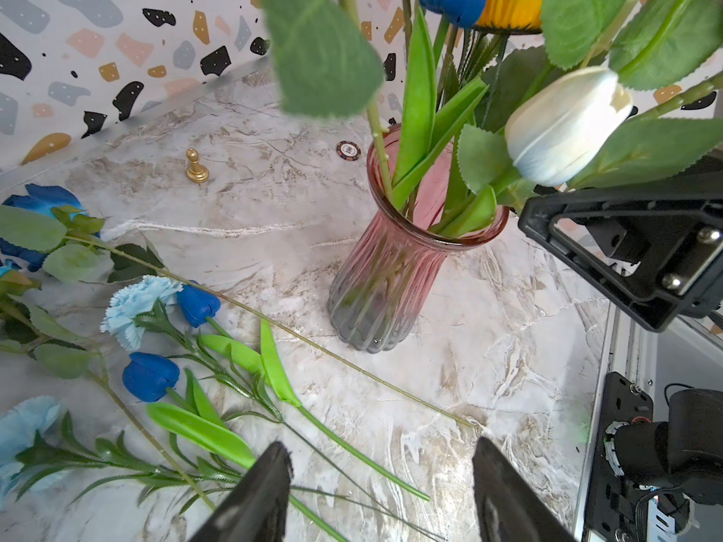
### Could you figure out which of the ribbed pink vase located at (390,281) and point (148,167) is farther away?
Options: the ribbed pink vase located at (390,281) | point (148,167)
point (148,167)

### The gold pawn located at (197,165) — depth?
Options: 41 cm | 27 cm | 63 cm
41 cm

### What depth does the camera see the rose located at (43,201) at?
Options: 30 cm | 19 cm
30 cm

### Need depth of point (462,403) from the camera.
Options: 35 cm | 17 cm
35 cm

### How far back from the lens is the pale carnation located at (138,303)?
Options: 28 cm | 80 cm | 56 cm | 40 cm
28 cm

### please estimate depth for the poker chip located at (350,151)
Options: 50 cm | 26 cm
50 cm

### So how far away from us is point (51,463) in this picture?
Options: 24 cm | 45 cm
24 cm

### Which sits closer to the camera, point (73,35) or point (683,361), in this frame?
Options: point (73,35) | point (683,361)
point (73,35)

